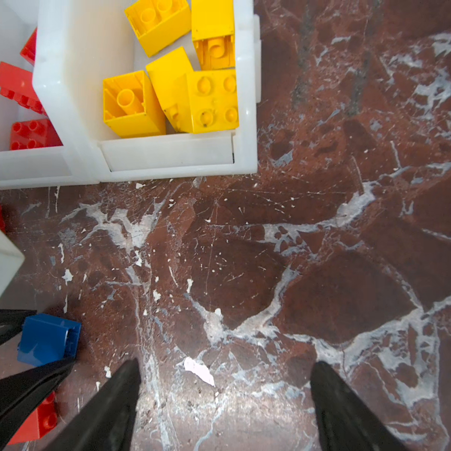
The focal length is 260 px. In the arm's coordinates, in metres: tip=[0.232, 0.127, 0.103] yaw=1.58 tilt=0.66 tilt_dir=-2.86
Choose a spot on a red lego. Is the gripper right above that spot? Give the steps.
Red lego: at (39, 423)
Where the gripper would land: (246, 322)
Error right in the image ~ -0.154 m
Error up in the image ~ -0.070 m
Image right, in the arm's axes = (cos(yaw), sin(yaw)) = (cos(1.58), sin(1.58)) = (-0.009, 1.000)
Image up, in the arm's axes = (-sin(yaw), cos(yaw)) = (-1.000, -0.009)
Move = error right * image right + error up * image up = -0.154 * (-0.009, 1.000) + (-0.070) * (-1.000, -0.009) = (0.071, -0.153) m
Target = tip + move = (0.232, 0.127) + (0.071, -0.153) = (0.303, -0.026) m
Distance to move = sqrt(0.071**2 + (-0.153)**2) = 0.169 m
Lined up (within 0.02 m)? 0.169 >= 0.02, so no
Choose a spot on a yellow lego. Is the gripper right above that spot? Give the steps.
Yellow lego: at (159, 19)
Where the gripper would land: (246, 322)
Error right in the image ~ -0.066 m
Error up in the image ~ 0.231 m
Image right, in the arm's axes = (cos(yaw), sin(yaw)) = (cos(1.58), sin(1.58)) = (-0.009, 1.000)
Image up, in the arm's axes = (-sin(yaw), cos(yaw)) = (-1.000, -0.009)
Move = error right * image right + error up * image up = -0.066 * (-0.009, 1.000) + 0.231 * (-1.000, -0.009) = (-0.230, -0.068) m
Target = tip + move = (0.232, 0.127) + (-0.230, -0.068) = (0.002, 0.059) m
Distance to move = sqrt((-0.230)**2 + (-0.068)**2) = 0.240 m
Lined up (within 0.02 m)? 0.240 >= 0.02, so no
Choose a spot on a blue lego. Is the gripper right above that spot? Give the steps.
Blue lego: at (49, 337)
Where the gripper would land: (246, 322)
Error right in the image ~ -0.148 m
Error up in the image ~ -0.012 m
Image right, in the arm's axes = (cos(yaw), sin(yaw)) = (cos(1.58), sin(1.58)) = (-0.009, 1.000)
Image up, in the arm's axes = (-sin(yaw), cos(yaw)) = (-1.000, -0.009)
Move = error right * image right + error up * image up = -0.148 * (-0.009, 1.000) + (-0.012) * (-1.000, -0.009) = (0.013, -0.148) m
Target = tip + move = (0.232, 0.127) + (0.013, -0.148) = (0.245, -0.021) m
Distance to move = sqrt(0.013**2 + (-0.148)**2) = 0.149 m
Lined up (within 0.02 m)? 0.149 >= 0.02, so no
